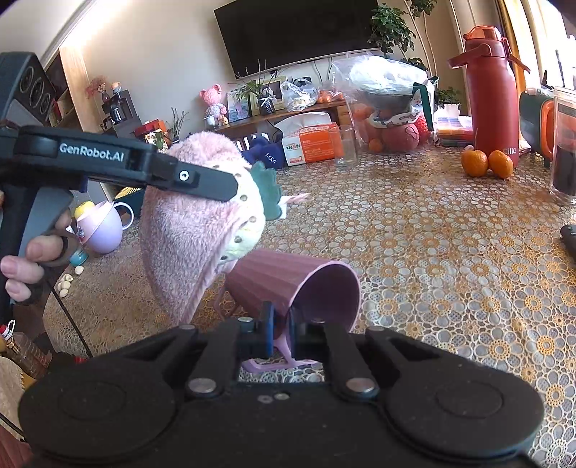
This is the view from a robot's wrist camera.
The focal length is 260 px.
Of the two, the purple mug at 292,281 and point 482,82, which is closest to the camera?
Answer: purple mug at 292,281
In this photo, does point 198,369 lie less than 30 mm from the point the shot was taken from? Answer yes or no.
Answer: No.
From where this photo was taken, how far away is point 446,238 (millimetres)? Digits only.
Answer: 266
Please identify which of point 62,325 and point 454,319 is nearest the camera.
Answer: point 454,319
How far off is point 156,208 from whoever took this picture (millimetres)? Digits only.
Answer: 149
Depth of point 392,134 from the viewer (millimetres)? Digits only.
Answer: 497
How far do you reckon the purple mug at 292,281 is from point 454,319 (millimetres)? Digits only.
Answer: 147
